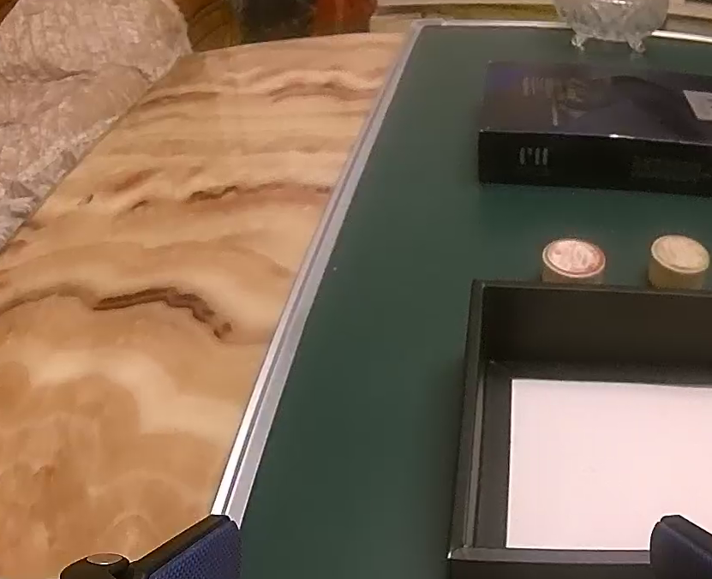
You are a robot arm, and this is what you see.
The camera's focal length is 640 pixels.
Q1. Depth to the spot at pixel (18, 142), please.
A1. It's roughly 1.068 metres from the lens.

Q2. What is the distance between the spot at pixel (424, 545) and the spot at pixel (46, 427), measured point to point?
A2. My estimate is 0.272 metres.

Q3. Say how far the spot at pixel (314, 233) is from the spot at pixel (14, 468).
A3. It's about 0.278 metres.

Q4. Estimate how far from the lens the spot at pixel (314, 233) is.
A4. Depth: 0.491 metres.

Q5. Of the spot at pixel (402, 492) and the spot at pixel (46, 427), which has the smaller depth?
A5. The spot at pixel (402, 492) is closer to the camera.

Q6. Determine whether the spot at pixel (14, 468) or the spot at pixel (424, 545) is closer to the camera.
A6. The spot at pixel (424, 545) sits closer.

